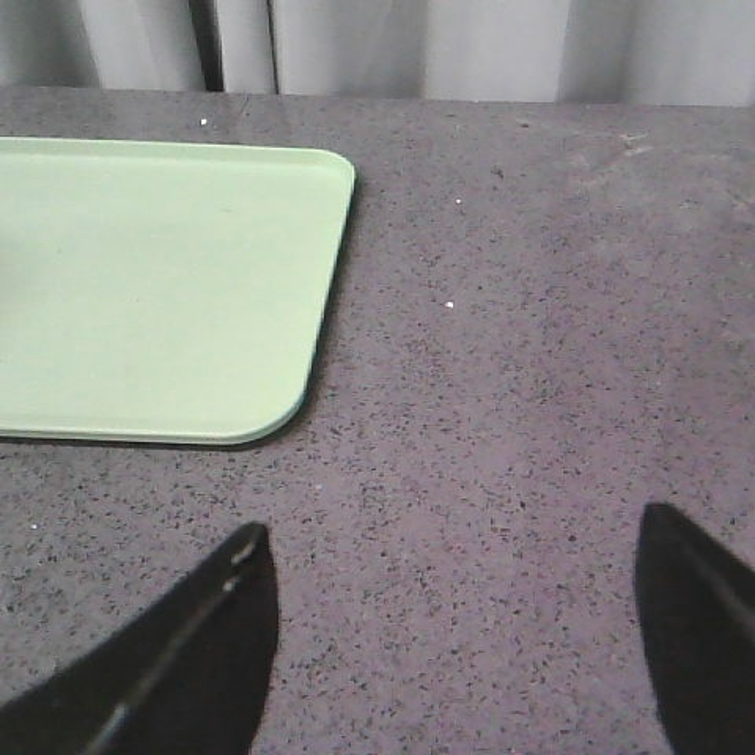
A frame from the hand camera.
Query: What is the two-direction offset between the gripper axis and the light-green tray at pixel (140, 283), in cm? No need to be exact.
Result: 19 cm to the left and 5 cm down
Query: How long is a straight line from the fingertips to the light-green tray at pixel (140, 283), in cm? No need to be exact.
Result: Approximately 39 cm
